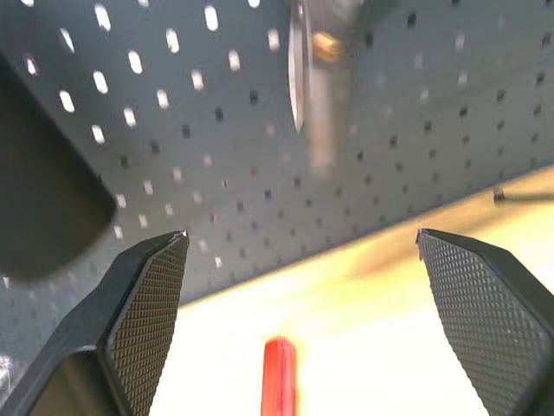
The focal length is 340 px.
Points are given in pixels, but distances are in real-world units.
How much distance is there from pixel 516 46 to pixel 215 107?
0.182 m

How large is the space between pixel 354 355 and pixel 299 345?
45 millimetres

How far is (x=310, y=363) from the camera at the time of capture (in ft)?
0.841

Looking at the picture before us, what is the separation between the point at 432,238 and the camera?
98 mm

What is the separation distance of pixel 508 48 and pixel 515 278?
0.191 meters

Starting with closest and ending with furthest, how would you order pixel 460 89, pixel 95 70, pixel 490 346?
pixel 490 346 → pixel 95 70 → pixel 460 89

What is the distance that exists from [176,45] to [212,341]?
244 mm

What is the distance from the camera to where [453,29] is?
187mm

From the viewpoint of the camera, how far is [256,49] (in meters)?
0.183

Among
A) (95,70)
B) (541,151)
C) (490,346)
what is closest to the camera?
(490,346)

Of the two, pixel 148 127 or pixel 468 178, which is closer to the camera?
pixel 148 127

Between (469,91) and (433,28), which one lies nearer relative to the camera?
(433,28)

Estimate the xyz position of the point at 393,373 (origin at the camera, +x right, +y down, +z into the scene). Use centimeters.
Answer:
(7.8, 11.0, 22.6)

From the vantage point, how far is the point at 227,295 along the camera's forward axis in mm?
337

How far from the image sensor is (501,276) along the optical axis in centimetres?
6.9

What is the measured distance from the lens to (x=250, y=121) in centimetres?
21.5

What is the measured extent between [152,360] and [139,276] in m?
0.019

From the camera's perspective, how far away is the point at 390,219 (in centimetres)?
29.6

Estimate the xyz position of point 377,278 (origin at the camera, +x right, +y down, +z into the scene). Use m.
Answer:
(0.081, 0.056, 0.274)

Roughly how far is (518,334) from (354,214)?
0.227 metres

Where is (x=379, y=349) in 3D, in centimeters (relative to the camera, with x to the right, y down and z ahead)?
(7.2, 9.9, 24.0)

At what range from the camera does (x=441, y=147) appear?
0.246 meters
